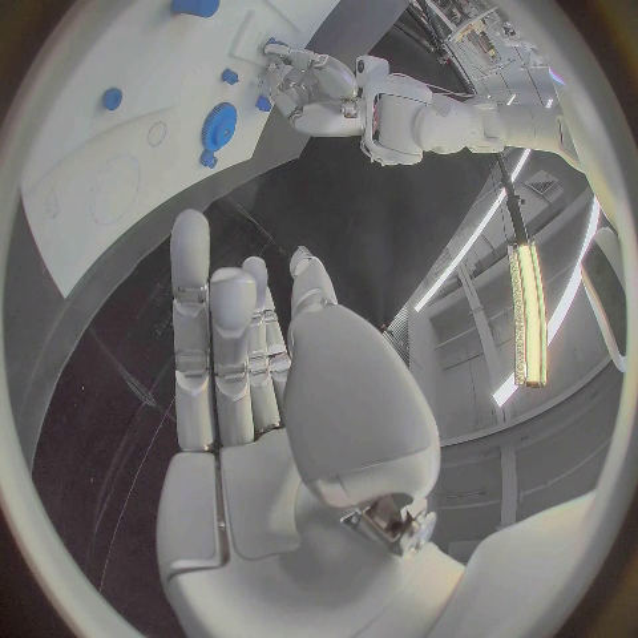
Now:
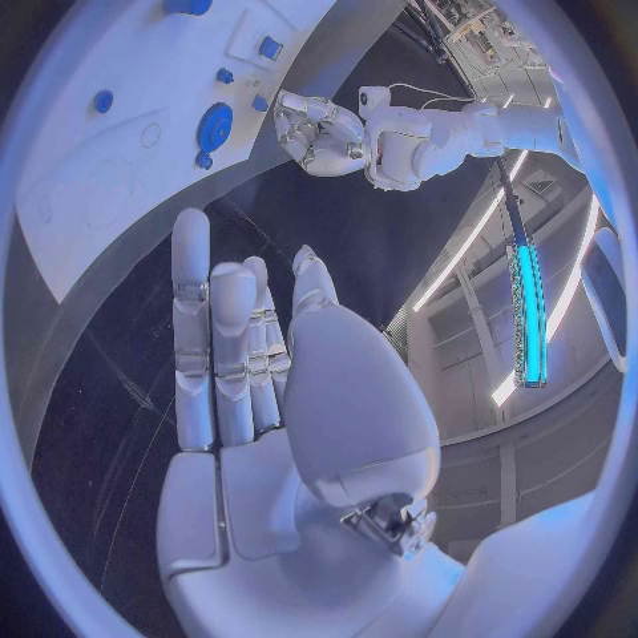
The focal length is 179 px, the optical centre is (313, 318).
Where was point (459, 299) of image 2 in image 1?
[460, 299]
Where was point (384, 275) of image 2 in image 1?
[386, 275]
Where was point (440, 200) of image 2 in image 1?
[442, 200]
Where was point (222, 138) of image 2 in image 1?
[226, 138]
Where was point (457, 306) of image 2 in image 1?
[459, 306]
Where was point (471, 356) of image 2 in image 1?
[472, 357]
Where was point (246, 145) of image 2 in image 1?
[249, 145]
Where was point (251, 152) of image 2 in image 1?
[254, 152]
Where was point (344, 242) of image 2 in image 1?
[346, 242]
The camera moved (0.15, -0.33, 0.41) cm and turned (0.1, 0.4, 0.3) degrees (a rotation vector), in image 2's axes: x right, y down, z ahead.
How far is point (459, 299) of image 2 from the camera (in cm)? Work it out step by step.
Match in image 1: (460, 299)
Lens distortion: too large to triangulate
Depth by eye ≈ 235.2 cm
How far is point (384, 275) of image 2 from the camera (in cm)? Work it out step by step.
Match in image 1: (386, 275)
Lens distortion: too large to triangulate
Depth by eye ≈ 124.1 cm
